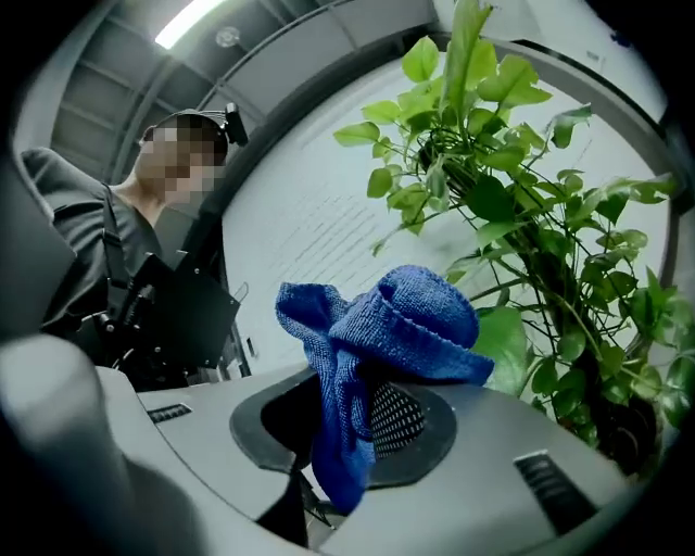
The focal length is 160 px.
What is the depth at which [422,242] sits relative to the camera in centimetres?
72.4

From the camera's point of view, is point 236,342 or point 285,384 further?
point 236,342

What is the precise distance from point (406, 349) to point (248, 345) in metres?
1.53

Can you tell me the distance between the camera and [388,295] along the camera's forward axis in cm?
8.9

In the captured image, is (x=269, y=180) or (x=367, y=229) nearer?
(x=367, y=229)

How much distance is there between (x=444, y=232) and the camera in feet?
2.24

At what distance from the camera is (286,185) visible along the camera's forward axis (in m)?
1.34

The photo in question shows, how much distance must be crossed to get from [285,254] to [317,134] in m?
1.26

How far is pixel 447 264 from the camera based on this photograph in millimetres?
658

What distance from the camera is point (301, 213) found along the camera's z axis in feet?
3.79

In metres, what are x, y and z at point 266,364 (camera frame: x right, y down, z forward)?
(-0.600, 0.656, 1.079)

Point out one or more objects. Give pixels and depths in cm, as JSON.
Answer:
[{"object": "blue cloth", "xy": [380, 327], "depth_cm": 7.8}]

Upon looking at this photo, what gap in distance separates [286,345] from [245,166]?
7.744 ft

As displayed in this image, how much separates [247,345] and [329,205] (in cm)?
129.8

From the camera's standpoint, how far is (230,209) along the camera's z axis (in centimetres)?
194.1

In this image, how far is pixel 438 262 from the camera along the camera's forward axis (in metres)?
0.68

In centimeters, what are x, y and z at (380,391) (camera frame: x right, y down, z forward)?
(1.9, 6.4, 8.0)

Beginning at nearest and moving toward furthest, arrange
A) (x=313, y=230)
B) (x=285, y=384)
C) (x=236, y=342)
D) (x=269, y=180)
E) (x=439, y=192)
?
(x=285, y=384), (x=439, y=192), (x=313, y=230), (x=236, y=342), (x=269, y=180)
